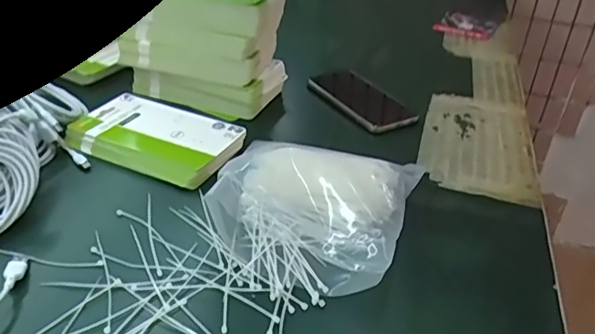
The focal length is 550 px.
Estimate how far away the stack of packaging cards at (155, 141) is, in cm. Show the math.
Edges: (78, 118), (226, 162)
True size ≈ 17.6 cm
Size in pixels = √((226 - 78)² + (162 - 118)²) = 154 px
Distance = focal length × true size / size in pixels = 550 × 17.6 / 154 = 62.9 cm
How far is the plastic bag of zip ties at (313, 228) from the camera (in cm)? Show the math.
Edges: (205, 193), (410, 193)
True size ≈ 18.9 cm
Size in pixels = 410 - 205 = 205 px
Distance = focal length × true size / size in pixels = 550 × 18.9 / 205 = 50.7 cm
